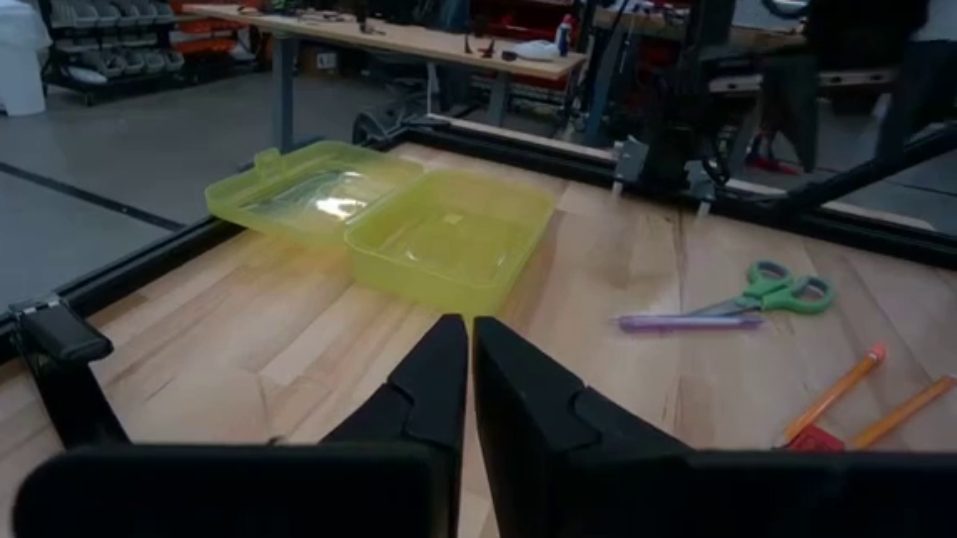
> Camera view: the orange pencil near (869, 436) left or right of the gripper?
right
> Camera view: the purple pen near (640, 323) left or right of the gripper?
right
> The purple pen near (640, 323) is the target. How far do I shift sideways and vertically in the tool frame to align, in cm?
right by 16.0 centimetres, down by 14.5 centimetres
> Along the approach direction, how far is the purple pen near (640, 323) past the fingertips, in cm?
about 29.1 centimetres
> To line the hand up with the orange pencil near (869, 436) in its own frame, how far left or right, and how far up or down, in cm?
right by 27.7 centimetres, down by 17.5 centimetres
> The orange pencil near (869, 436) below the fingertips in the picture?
yes
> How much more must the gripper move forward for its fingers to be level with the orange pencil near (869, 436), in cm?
about 19.0 centimetres
